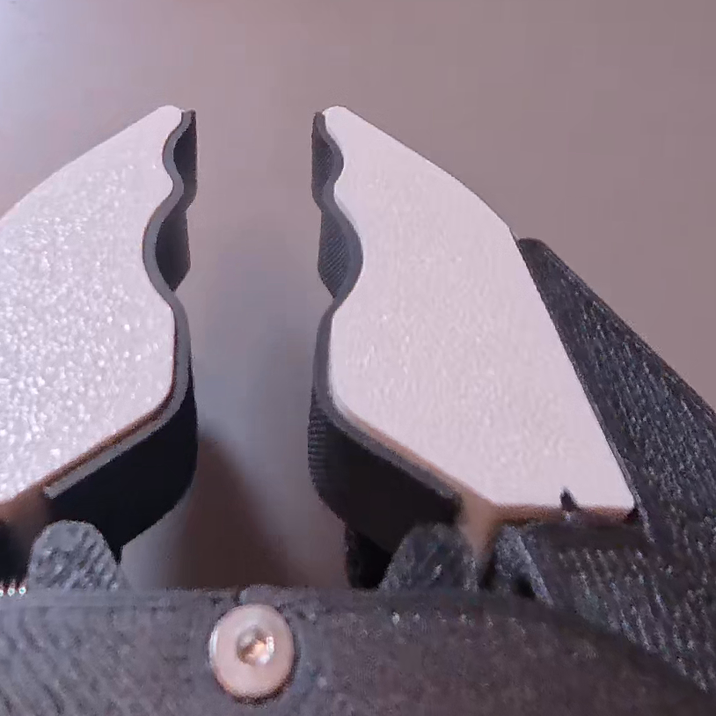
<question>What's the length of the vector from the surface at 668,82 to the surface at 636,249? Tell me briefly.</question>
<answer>My estimate is 5.3 centimeters.</answer>
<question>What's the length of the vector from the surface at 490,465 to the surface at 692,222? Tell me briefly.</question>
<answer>My estimate is 13.8 centimeters.</answer>
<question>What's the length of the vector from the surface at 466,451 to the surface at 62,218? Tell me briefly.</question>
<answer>My estimate is 5.9 centimeters.</answer>
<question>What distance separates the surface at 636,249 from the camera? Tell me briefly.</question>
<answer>I'd estimate 18.0 centimeters.</answer>
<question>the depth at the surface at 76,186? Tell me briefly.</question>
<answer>I'd say 9.6 centimeters.</answer>
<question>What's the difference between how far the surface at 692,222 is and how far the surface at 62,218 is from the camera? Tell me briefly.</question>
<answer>My estimate is 9.4 centimeters.</answer>
